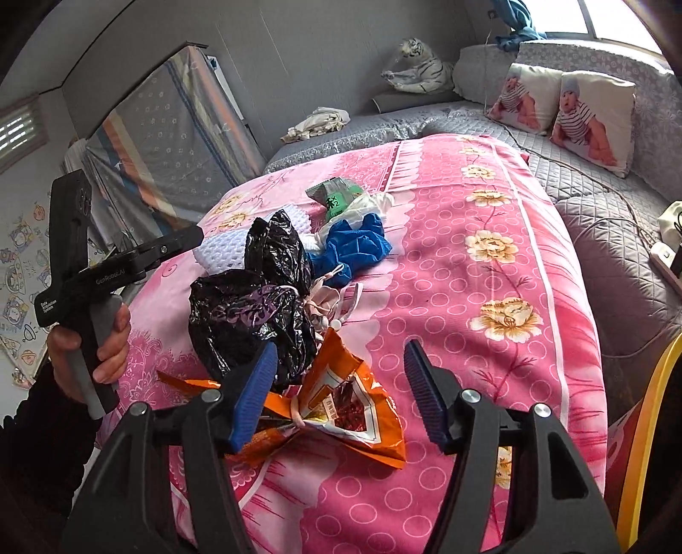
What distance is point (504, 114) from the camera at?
About 875 mm from the camera.

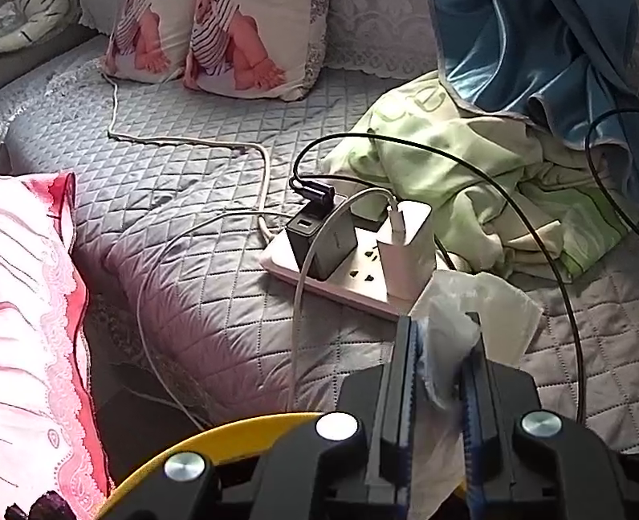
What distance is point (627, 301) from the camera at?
About 375 mm from the camera.

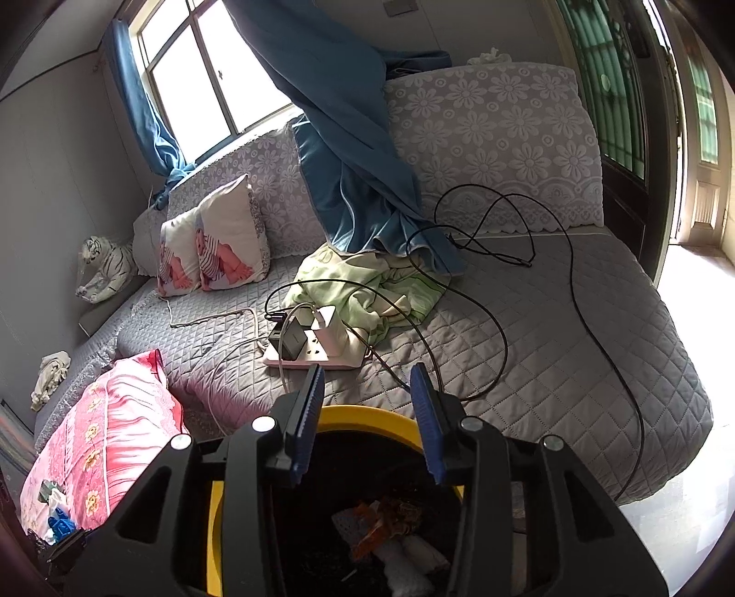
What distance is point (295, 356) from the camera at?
About 463 mm from the camera.

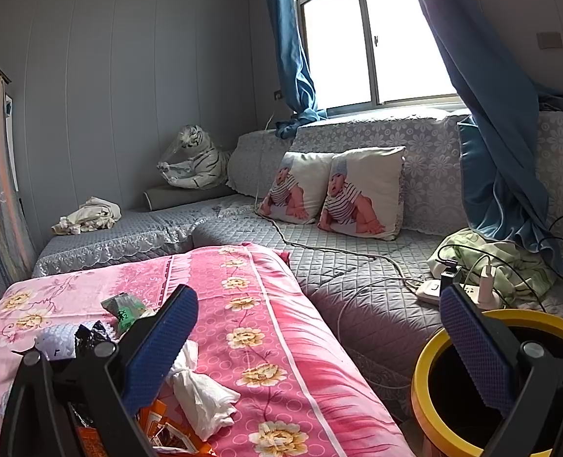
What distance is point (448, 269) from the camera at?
About 572 mm from the camera.

